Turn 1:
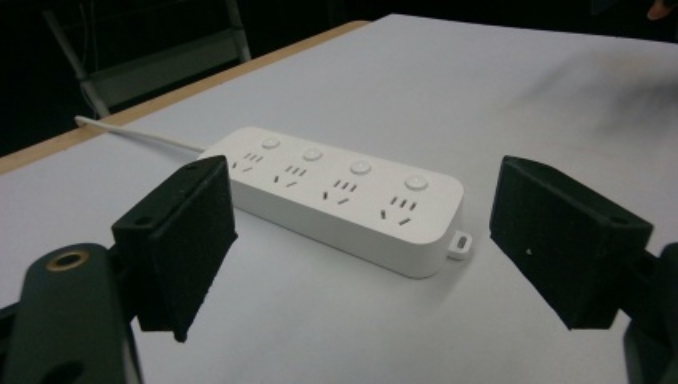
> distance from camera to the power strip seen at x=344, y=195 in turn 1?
~23.0 cm
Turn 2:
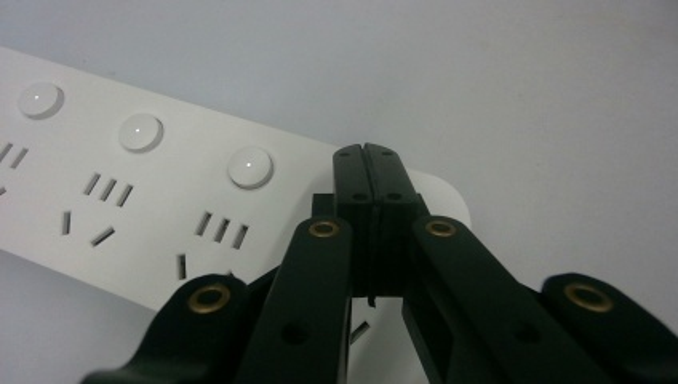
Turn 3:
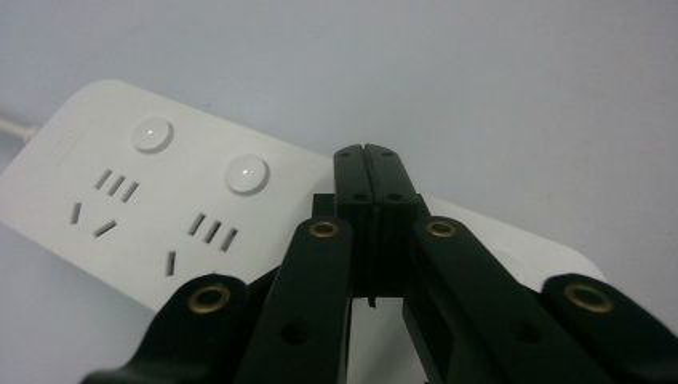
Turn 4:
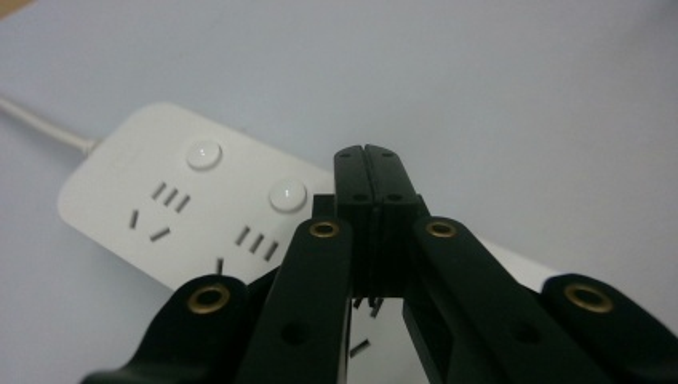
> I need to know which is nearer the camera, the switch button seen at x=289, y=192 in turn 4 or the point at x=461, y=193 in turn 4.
the switch button seen at x=289, y=192 in turn 4
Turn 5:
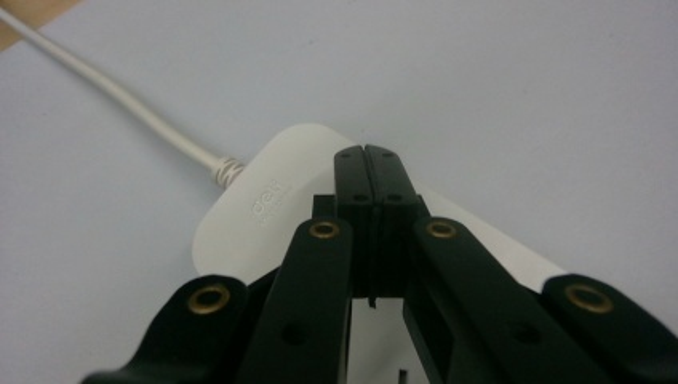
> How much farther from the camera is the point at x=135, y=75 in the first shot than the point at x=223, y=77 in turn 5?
130.6 cm
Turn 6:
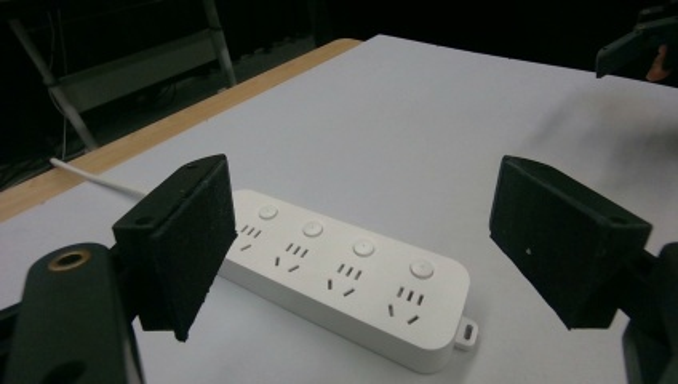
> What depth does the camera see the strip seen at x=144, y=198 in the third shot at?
~12.0 cm
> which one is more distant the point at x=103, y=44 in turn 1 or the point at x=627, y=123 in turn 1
the point at x=103, y=44 in turn 1
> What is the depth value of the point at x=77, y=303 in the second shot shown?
~13.2 cm
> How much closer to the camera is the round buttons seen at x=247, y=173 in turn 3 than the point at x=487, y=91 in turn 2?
4.0 cm
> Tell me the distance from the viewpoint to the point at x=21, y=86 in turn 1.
~120.9 cm
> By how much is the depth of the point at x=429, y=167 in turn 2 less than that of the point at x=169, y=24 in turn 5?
5.4 cm
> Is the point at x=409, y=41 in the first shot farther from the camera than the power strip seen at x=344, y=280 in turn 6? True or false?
true
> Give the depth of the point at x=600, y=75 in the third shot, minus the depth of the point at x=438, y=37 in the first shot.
-41.0 cm
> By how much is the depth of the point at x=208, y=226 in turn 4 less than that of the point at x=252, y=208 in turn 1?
13.0 cm
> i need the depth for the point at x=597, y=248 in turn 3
~12.8 cm
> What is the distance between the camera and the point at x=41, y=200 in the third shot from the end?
~17.6 cm
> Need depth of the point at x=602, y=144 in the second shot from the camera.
~14.8 cm
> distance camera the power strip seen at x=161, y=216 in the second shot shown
~11.1 cm
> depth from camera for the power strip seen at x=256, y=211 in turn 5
~11.8 cm
